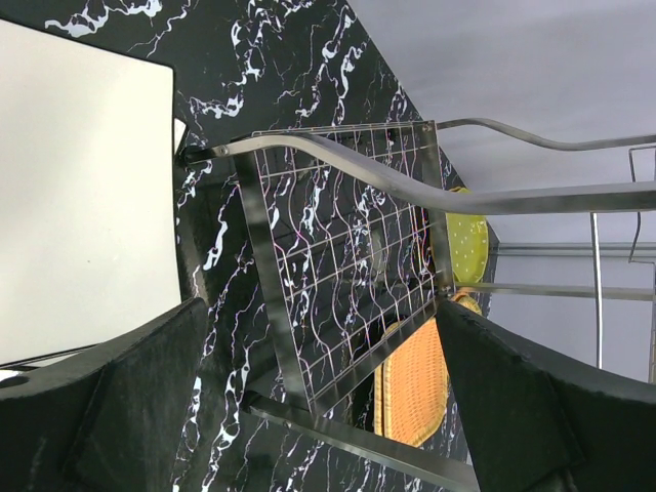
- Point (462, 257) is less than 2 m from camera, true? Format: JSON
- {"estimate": true}
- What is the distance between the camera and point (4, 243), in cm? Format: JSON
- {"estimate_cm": 25.5}
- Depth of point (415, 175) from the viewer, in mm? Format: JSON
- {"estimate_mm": 701}
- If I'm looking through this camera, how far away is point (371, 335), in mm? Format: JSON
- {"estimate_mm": 602}
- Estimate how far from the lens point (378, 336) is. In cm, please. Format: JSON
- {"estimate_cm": 61.6}
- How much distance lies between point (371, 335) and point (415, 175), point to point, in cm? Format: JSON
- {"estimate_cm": 29.1}
